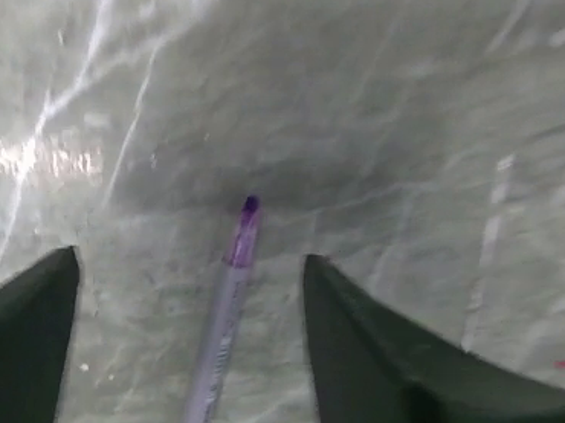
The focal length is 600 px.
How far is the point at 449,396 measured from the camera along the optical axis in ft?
0.218

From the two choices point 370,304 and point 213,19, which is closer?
point 370,304

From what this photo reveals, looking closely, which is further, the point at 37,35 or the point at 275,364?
the point at 275,364

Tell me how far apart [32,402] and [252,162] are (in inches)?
4.75

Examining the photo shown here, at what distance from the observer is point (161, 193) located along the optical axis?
20.9 cm

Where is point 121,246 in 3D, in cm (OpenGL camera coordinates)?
(-5.9, -1.3, -21.4)

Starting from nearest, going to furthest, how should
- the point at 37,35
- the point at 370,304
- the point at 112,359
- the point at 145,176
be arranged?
1. the point at 370,304
2. the point at 37,35
3. the point at 145,176
4. the point at 112,359

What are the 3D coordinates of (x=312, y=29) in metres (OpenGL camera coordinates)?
(0.009, 0.059, -0.196)

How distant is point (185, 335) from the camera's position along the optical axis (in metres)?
0.230

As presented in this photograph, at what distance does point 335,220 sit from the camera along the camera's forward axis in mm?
220

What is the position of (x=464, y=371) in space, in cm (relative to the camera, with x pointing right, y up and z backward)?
(2.3, -2.1, -8.1)

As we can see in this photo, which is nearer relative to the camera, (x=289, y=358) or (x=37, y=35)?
(x=37, y=35)

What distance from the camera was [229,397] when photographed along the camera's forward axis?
0.795ft

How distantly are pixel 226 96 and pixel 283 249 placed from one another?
0.060 m

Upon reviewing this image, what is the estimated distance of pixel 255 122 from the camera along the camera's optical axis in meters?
0.204

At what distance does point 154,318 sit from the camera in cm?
22.6

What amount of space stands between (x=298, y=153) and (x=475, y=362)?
5.13 inches

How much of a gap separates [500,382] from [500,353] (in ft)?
0.608

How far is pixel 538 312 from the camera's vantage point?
0.244m

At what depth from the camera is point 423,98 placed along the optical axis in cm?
20.9

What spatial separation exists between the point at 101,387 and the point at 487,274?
15.6 centimetres

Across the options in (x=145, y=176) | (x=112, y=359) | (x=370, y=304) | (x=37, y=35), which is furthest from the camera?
(x=112, y=359)

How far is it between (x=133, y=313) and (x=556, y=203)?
161mm
